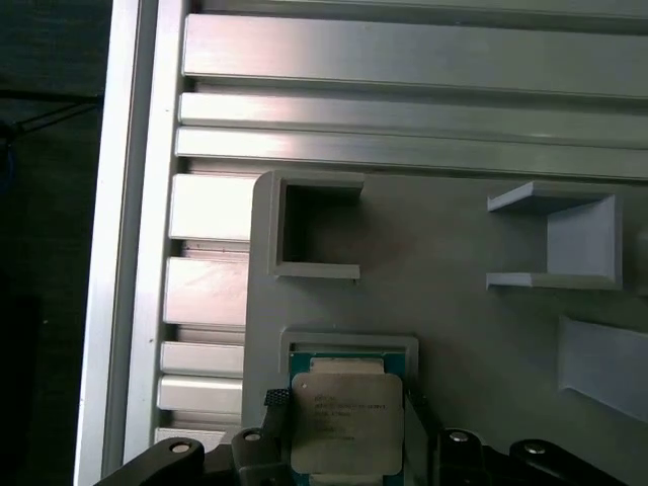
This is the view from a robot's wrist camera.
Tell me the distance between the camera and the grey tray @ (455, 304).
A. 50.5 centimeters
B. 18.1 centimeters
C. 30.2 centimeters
B
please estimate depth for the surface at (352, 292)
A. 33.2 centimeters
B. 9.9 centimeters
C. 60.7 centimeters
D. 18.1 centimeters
D
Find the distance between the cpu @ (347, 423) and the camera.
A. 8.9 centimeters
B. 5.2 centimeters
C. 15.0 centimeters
C
